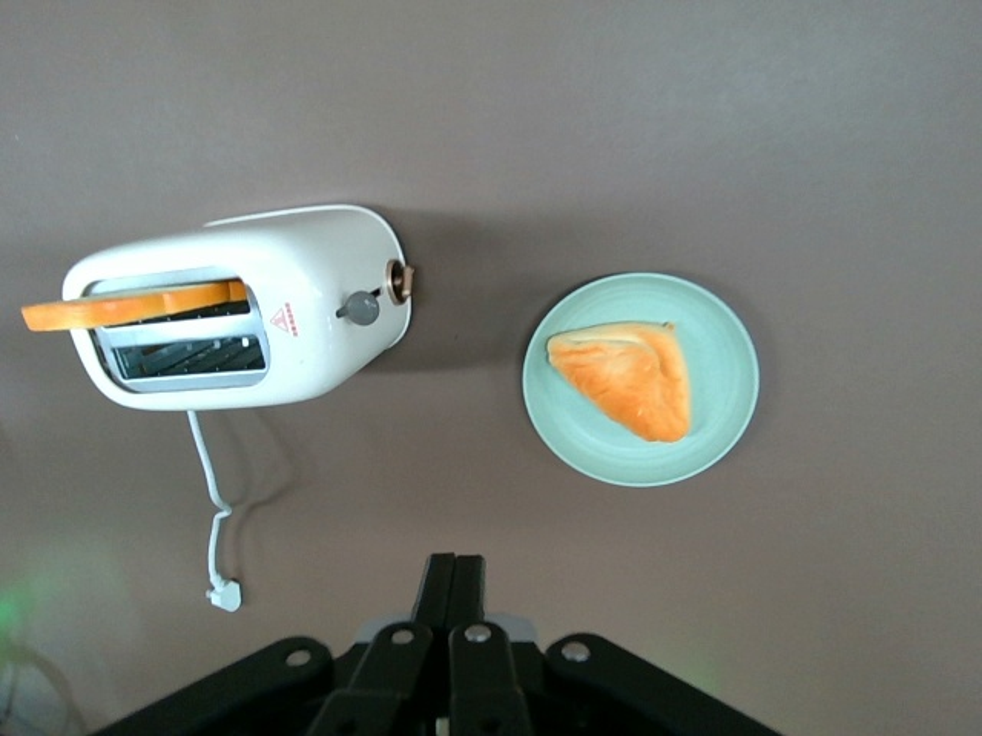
For someone facing the lens head-on, which arm, right or left, would have to reach across their body to touch the toaster?
Answer:
left
To get the toaster more centred, should the arm rotate the camera a bit right?
Answer:
no
